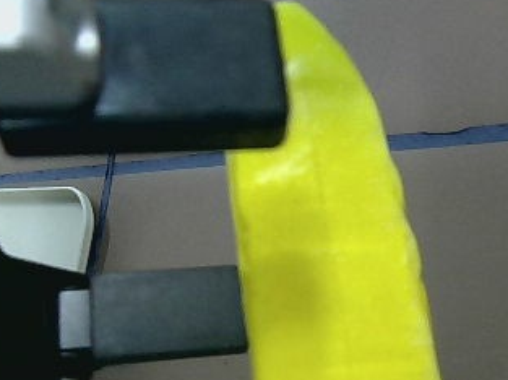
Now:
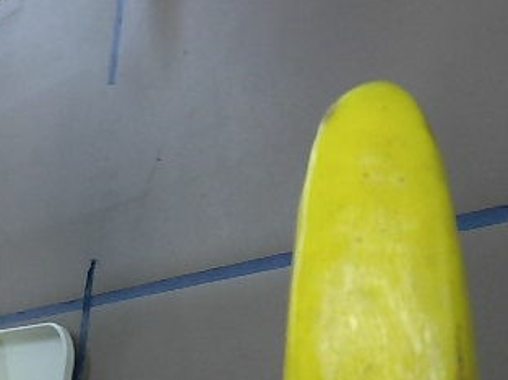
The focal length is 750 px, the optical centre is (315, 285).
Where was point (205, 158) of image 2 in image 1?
hidden
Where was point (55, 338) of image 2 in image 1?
[75, 204]
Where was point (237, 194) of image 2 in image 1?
hidden
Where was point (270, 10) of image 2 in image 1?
out of view
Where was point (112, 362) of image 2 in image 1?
[133, 235]
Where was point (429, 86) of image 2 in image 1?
out of view
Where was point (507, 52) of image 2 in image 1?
out of view
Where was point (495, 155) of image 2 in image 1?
out of view
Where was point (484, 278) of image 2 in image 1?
out of view
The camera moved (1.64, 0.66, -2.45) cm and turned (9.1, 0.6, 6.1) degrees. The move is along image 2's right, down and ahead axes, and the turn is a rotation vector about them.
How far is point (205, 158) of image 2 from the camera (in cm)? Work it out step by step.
Same point in image 1: hidden, so can't triangulate
Depth by eye ≈ 57.9 cm
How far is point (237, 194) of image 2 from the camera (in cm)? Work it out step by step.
Same point in image 1: hidden, so can't triangulate
Depth by eye ≈ 54.7 cm
